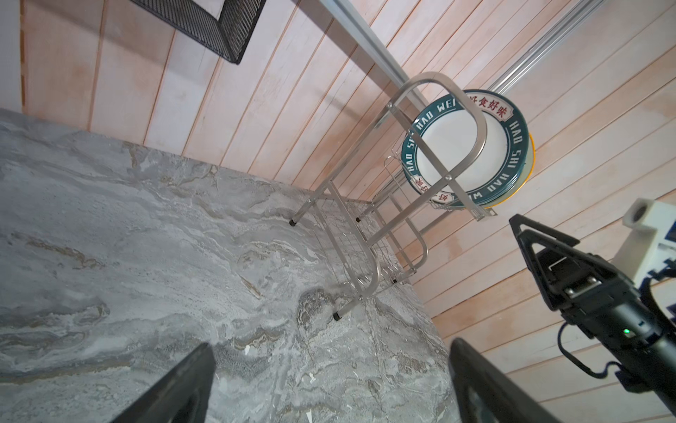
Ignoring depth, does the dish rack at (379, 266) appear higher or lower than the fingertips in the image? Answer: higher
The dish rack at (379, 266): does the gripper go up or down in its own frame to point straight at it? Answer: down
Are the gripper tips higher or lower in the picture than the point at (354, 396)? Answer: higher
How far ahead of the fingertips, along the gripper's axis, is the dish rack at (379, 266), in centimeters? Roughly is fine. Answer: 29
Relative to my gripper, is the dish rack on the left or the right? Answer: right
